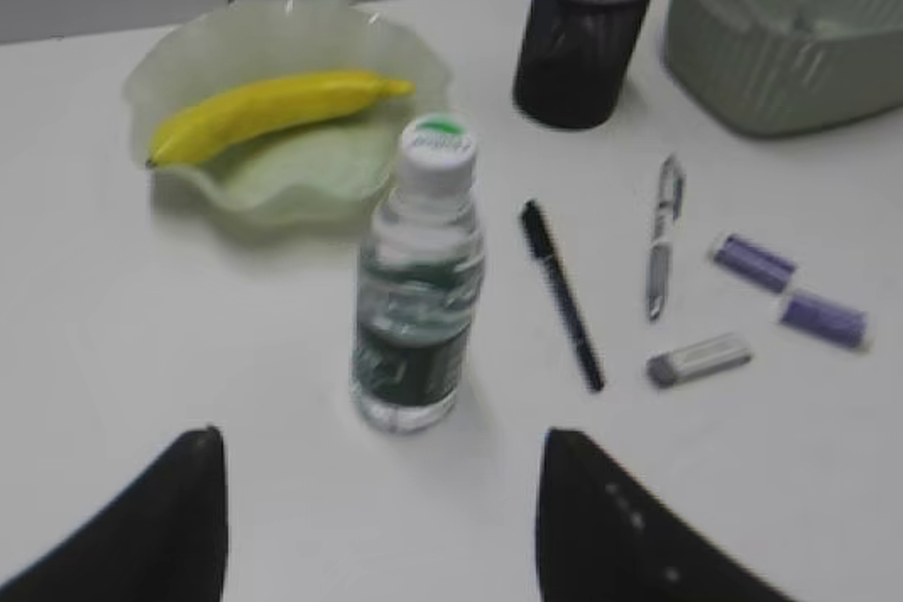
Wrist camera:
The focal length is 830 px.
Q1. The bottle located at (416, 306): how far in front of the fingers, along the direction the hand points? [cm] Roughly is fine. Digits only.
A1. 23

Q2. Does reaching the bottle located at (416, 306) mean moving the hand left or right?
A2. right

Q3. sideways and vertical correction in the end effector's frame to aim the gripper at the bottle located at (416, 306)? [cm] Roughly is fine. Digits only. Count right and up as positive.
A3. [2, -7]

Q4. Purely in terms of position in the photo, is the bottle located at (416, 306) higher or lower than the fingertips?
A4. higher

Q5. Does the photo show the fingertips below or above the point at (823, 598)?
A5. above

